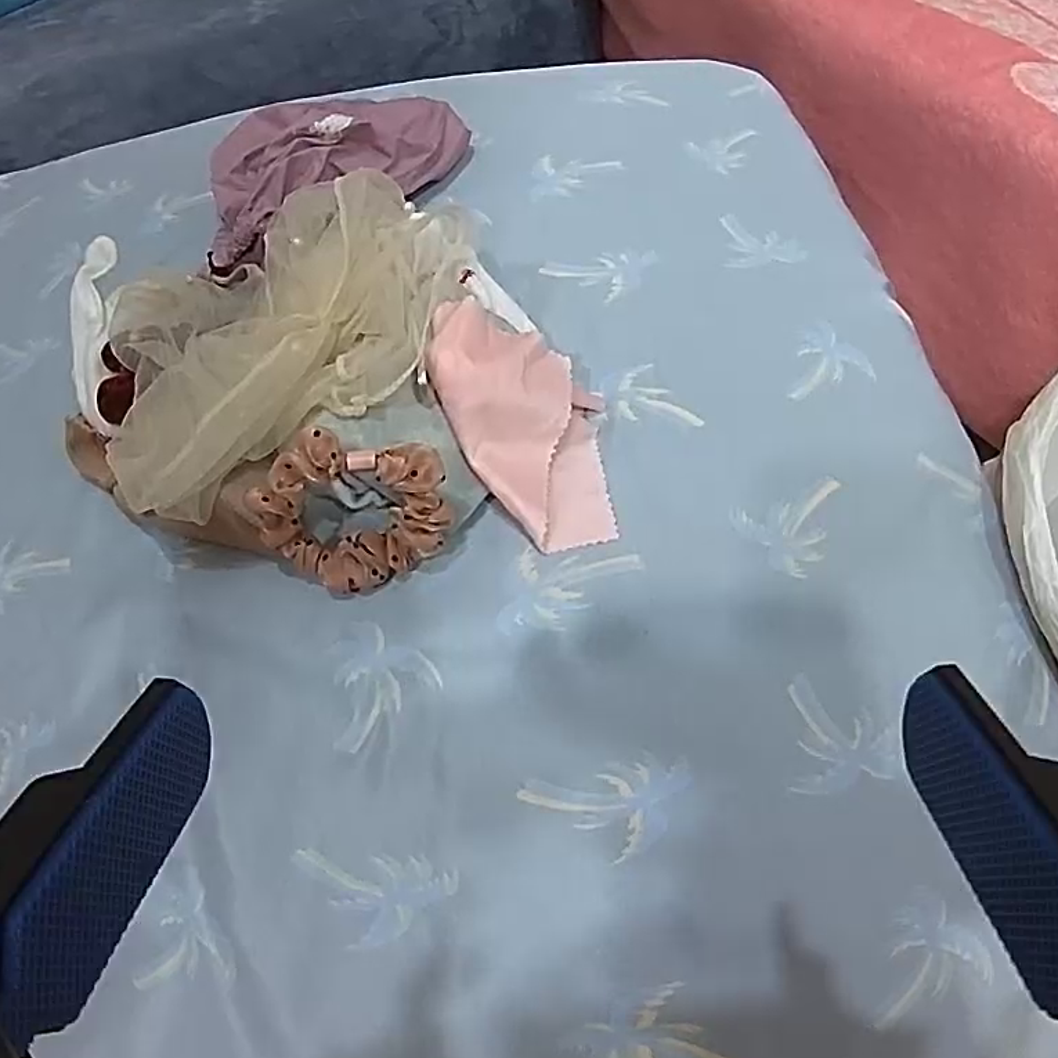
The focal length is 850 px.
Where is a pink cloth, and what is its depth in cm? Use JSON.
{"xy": [533, 416], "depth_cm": 33.7}
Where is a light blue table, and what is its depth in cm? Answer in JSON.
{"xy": [401, 845], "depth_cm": 26.1}
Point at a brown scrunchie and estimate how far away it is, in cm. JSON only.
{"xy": [353, 513], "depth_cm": 31.4}
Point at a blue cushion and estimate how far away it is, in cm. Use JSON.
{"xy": [263, 2], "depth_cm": 72.1}
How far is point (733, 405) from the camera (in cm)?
36.8
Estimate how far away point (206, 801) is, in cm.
27.0
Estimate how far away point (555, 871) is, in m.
0.254
